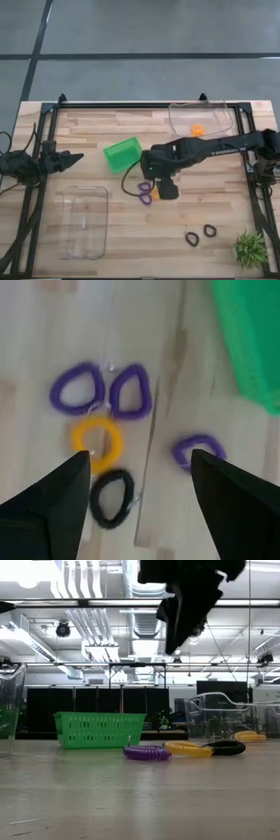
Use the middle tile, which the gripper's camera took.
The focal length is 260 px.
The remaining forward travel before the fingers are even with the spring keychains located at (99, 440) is 5.1 in.
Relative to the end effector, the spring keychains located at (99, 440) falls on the left.
